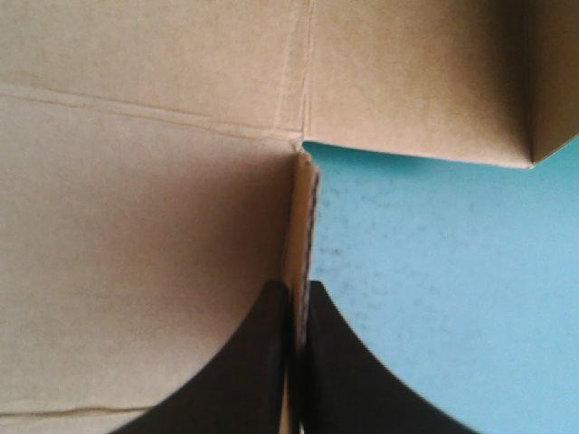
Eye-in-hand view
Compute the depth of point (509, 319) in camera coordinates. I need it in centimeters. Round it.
24cm.
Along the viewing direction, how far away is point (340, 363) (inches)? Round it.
3in.
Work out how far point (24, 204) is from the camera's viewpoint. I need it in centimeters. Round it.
15cm.
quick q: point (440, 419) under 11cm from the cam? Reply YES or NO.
YES.
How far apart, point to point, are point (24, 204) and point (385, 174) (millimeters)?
146mm.
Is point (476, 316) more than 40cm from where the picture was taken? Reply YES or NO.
NO.
